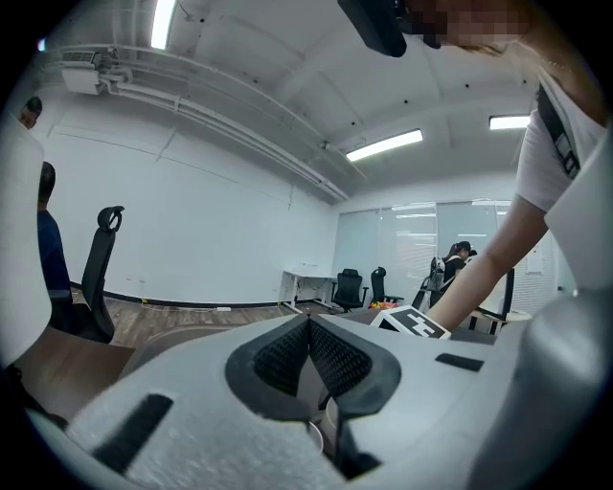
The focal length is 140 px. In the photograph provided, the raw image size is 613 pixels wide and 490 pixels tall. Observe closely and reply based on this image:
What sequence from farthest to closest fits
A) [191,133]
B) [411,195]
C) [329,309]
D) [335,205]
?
1. [335,205]
2. [329,309]
3. [411,195]
4. [191,133]

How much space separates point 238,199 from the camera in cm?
225.2

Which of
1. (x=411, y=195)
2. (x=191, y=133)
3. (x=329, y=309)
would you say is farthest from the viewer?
(x=329, y=309)

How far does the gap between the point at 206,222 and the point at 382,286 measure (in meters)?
3.085

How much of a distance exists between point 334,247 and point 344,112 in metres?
2.918

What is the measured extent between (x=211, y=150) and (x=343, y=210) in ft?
10.075

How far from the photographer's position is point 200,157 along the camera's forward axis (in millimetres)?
1789

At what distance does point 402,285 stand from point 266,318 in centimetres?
242.0

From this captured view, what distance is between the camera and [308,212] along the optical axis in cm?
324.6

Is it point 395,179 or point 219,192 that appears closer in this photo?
point 219,192

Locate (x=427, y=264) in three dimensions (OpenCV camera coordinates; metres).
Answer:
(2.059, 0.338, 2.008)

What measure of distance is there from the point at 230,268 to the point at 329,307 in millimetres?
2273

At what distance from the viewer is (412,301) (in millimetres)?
2068

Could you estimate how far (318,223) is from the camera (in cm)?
342.4

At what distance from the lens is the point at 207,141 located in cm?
181.8

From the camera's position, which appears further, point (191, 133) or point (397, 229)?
point (397, 229)

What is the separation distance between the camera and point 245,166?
2.301 meters

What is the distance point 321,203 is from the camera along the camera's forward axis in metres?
3.511

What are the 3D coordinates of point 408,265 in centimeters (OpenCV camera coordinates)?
(183.3, 37.4, 225.2)

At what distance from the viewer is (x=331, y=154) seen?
9.678 ft

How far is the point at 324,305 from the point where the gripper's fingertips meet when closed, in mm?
3431

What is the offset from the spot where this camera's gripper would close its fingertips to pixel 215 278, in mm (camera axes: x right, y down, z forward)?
(-1435, 492, 1939)

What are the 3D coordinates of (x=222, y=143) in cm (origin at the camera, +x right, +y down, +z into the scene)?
(-144.0, -176.8, 199.3)

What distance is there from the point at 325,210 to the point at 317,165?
1112 millimetres

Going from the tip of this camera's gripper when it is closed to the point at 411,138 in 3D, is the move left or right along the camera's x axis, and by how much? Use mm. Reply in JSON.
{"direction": "right", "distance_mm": 1404}

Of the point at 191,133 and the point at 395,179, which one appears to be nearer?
the point at 191,133

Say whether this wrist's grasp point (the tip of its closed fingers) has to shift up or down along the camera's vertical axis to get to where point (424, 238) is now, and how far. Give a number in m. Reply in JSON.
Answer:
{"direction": "up", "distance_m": 0.158}
